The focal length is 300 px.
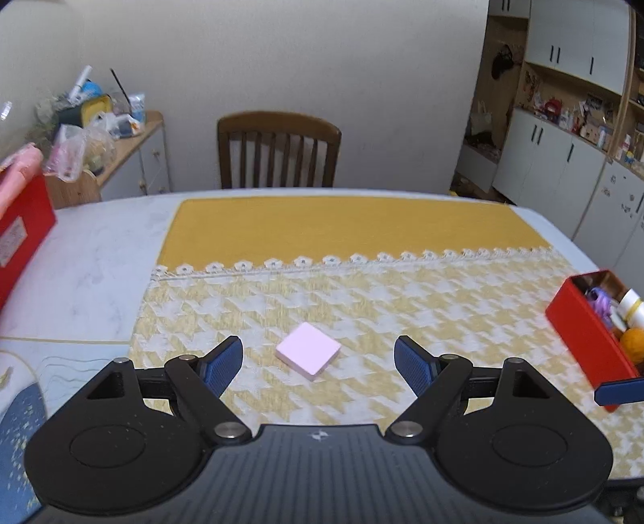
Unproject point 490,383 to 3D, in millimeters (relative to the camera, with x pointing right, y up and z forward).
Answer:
(56, -37, 81)

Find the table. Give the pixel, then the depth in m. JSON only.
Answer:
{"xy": [92, 258], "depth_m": 0.326}

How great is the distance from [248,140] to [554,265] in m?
1.015

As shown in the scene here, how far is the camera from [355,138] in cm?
112.2

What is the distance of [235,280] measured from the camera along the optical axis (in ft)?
1.059

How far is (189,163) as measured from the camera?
3.375ft

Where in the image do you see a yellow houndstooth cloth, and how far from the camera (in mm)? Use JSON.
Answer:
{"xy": [402, 298], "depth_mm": 326}

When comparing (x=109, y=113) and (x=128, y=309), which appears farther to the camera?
(x=109, y=113)

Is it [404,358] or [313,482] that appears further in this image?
[404,358]

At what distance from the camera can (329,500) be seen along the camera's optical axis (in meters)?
0.041

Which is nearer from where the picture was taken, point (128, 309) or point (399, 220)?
point (128, 309)

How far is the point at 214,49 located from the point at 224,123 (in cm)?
28.3

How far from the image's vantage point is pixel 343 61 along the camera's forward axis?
35.76 inches

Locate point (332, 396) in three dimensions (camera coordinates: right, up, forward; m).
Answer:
(0.011, -0.104, 0.229)

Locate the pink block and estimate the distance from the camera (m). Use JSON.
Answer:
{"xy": [308, 352], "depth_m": 0.249}

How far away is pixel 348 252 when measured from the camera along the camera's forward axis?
38.2 cm

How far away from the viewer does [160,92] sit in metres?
0.820

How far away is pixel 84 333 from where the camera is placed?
0.240 m

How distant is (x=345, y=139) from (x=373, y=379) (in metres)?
1.063

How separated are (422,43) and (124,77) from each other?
112.3cm
